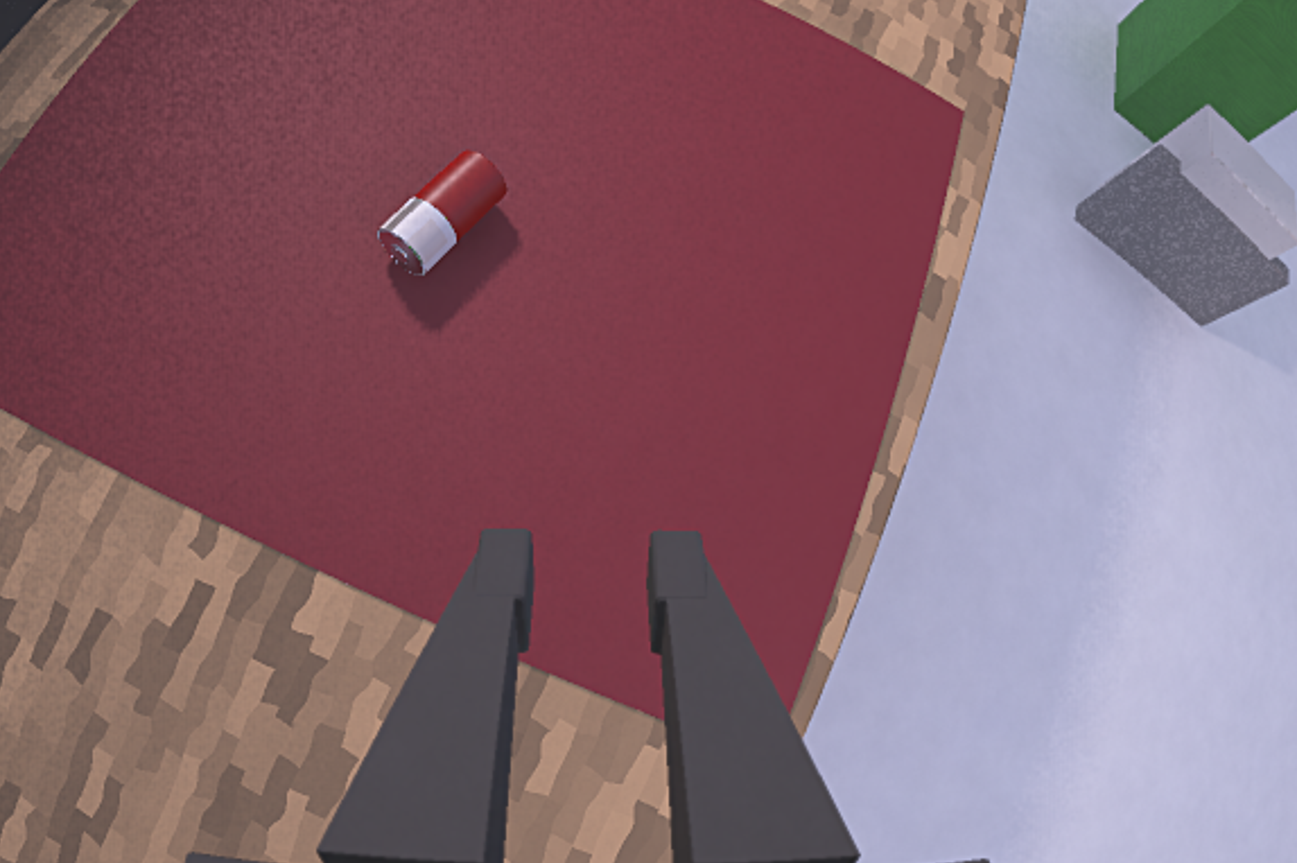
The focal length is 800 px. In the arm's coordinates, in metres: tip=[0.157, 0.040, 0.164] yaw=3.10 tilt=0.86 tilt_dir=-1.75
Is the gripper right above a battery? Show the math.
Battery: pixel (441, 213)
Spot straight below the gripper: (522, 609)
Gap right in the image ≈ -0.039 m
Gap up in the image ≈ 0.147 m
Image right, in the arm's axes = (cos(yaw), sin(yaw)) = (cos(3.10), sin(3.10)) = (-0.999, 0.042)
Image up, in the arm's axes = (-sin(yaw), cos(yaw)) = (-0.042, -0.999)
Move = gap right · image right + gap up · image up = -0.039 · (-0.999, 0.042) + 0.147 · (-0.042, -0.999) = (0.033, -0.148) m
Target = tip + move = (0.157, 0.040) + (0.033, -0.148) = (0.190, -0.108) m
Length of the move = √(0.033² + (-0.148)²) = 0.152 m
Lined up (within 0.02 m)? 0.152 ≥ 0.02, so no
